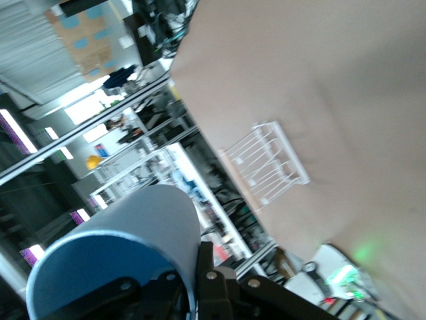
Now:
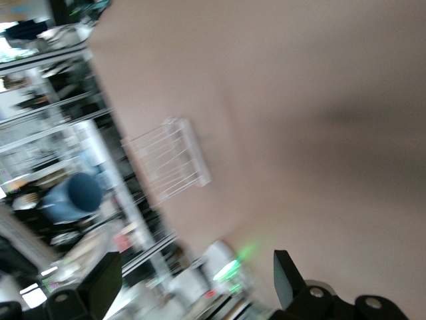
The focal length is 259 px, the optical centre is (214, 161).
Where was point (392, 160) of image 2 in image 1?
out of view
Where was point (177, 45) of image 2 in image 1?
[256, 51]
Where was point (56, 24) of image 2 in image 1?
[143, 64]
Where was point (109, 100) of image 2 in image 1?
[192, 119]
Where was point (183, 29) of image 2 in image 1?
[260, 33]
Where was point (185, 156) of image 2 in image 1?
[278, 158]
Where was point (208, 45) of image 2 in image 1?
[290, 41]
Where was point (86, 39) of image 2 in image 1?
[167, 71]
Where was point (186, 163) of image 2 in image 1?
[281, 164]
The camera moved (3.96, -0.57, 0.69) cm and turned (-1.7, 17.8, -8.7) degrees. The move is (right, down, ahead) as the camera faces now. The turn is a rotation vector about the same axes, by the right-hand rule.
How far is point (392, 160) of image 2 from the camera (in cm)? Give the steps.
In image 1: out of view, so can't triangulate
Estimated depth: about 36.4 cm
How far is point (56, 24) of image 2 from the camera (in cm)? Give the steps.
In image 1: (143, 64)
Lens distortion: small
Without the rotation = (143, 64) rotated by (1.7, -17.8, 8.7) degrees = (64, 23)
Disparity in x = 64 - 56 = 8 px, too small to triangulate
Estimated depth: about 107.2 cm
